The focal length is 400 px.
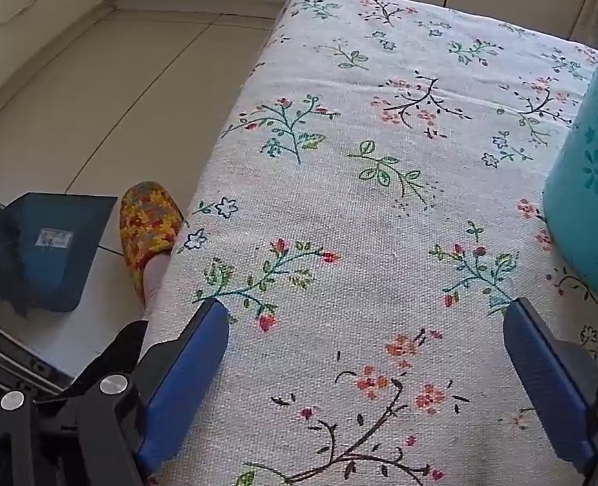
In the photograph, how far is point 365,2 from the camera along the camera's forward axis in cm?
25.9

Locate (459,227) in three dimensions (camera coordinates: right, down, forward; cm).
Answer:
(6.7, -0.6, 15.6)

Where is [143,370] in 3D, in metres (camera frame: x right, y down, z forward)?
(-0.038, 0.031, 0.086)

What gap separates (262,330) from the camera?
0.429 feet

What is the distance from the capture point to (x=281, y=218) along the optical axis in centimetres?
15.5

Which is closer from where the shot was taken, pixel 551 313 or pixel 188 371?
pixel 188 371

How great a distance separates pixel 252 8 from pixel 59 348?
101.6 cm

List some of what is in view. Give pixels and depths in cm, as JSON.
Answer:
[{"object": "floral tablecloth", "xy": [385, 176], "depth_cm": 16.7}, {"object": "blue dustpan", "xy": [44, 247], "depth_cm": 60.6}, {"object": "patterned slipper", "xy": [150, 221], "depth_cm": 55.8}]

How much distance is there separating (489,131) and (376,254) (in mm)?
104

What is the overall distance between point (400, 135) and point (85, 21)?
1.328 m

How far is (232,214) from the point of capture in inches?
6.10

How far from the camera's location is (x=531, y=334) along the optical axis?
8.9cm

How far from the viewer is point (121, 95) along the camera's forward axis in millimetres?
873

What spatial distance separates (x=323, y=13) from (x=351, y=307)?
0.694ft

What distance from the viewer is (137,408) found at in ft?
0.240

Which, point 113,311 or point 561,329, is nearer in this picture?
point 561,329

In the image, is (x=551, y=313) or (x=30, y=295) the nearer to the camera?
(x=551, y=313)

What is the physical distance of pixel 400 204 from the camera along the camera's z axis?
0.525ft
